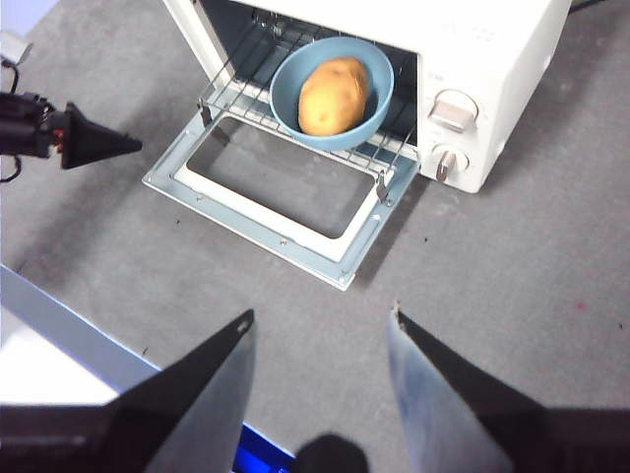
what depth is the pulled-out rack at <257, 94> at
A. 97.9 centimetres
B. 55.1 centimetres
B.

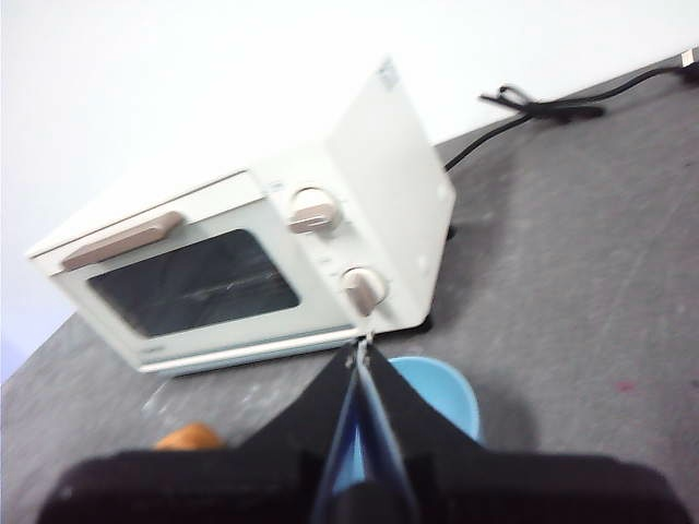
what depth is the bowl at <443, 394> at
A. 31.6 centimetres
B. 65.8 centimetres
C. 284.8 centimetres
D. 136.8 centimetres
A.

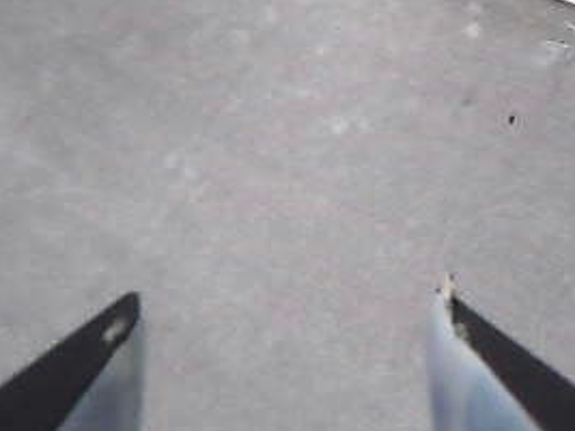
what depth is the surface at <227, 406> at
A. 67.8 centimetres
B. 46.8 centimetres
B.

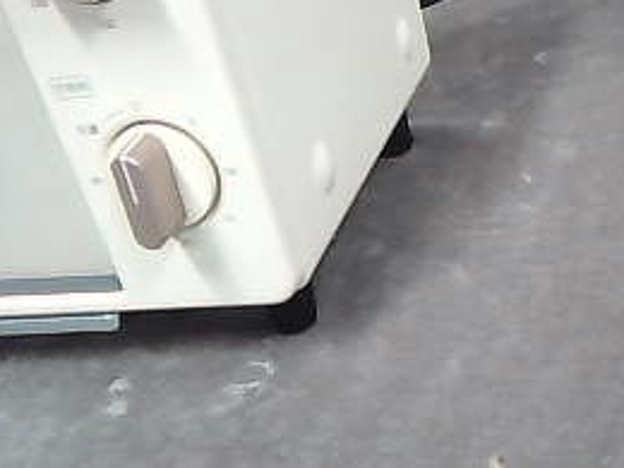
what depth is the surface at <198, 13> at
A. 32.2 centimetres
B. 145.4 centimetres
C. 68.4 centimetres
A.

